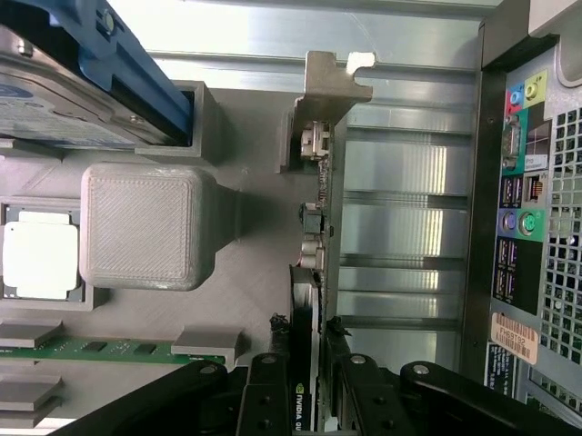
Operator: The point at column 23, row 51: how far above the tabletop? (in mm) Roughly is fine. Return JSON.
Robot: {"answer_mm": 141}
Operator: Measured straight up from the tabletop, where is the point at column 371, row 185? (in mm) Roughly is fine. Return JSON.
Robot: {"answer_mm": 0}
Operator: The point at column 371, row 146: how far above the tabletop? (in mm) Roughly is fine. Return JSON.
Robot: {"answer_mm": 0}
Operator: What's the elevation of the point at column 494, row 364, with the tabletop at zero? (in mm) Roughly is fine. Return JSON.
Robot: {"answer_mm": 19}
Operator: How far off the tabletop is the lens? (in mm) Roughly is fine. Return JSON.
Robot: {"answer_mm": 222}
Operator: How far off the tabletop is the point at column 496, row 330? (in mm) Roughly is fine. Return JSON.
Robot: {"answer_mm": 27}
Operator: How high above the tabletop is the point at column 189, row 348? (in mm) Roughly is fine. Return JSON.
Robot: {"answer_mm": 23}
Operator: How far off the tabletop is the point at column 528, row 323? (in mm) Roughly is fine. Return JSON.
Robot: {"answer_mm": 51}
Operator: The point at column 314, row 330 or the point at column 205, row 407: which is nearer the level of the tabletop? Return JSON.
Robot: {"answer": "point at column 314, row 330"}
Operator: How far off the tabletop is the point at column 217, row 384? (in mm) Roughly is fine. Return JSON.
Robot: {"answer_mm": 128}
